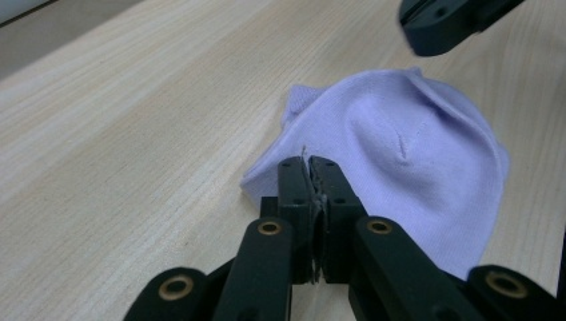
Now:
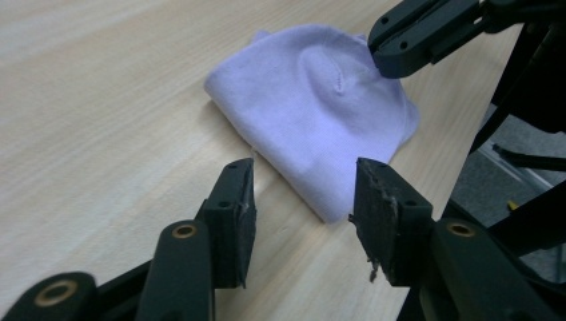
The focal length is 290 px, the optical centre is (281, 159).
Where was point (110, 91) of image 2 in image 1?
[138, 194]
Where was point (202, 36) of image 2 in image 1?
[229, 99]
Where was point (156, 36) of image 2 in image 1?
[179, 111]
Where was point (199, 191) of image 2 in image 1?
hidden
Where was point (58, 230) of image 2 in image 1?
out of view
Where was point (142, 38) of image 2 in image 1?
[164, 117]
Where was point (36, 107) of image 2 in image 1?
[62, 233]
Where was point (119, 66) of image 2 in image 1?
[144, 158]
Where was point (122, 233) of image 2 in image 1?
out of view
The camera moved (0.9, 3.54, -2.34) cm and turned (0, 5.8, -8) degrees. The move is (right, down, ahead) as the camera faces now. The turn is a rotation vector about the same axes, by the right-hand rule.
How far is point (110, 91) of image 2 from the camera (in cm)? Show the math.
Same point in image 1: (138, 194)
Lens distortion: small
Without the rotation = (138, 194) rotated by (0, -5.8, 8) degrees = (96, 172)
Disparity in y = 172 - 91 = 81 px
Pixels from centre = 172 - 159 = 13 px
Depth = (focal length · move down - pixels from centre · move ahead) / disparity = (290 · 3.54 - 13 · (-2.34)) / 81 = (1026.6 - (-30.42)) / 81 = 1057.02 / 81 = 13.0 cm
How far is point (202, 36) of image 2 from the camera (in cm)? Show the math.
Same point in image 1: (229, 99)
Lens distortion: small
Without the rotation = (229, 99) rotated by (0, -5.8, 8) degrees = (207, 89)
Disparity in y = 89 - 36 = 53 px
Pixels from centre = 89 - 159 = -70 px
Depth = (focal length · move down - pixels from centre · move ahead) / disparity = (290 · 3.54 - (-70) · (-2.34)) / 53 = (1026.6 - 163.8) / 53 = 862.8 / 53 = 16.3 cm
